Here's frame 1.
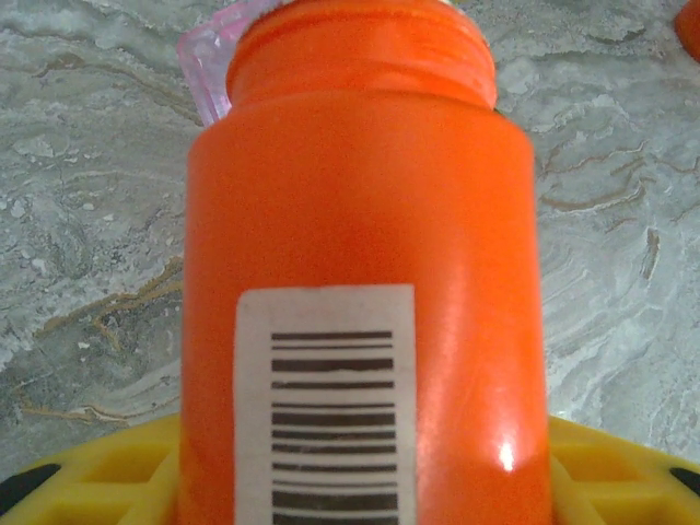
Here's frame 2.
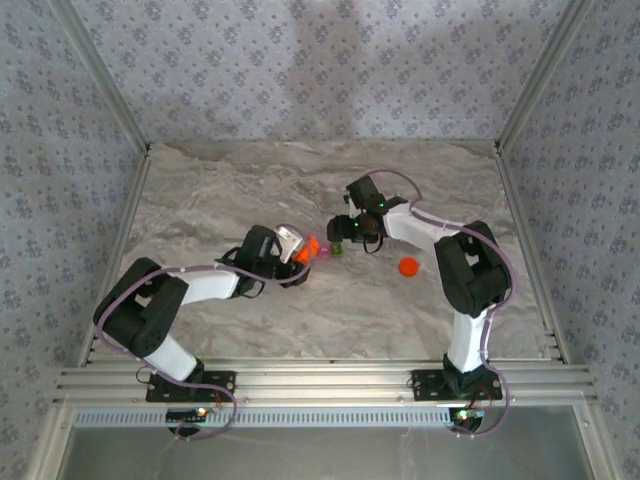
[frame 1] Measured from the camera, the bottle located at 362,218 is 5.4 cm away.
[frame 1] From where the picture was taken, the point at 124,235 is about 12.8 cm away.
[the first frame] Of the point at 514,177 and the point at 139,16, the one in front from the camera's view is the point at 514,177.
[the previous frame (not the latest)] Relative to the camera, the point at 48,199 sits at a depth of 12.6 cm.
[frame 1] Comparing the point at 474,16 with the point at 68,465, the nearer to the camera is the point at 68,465.
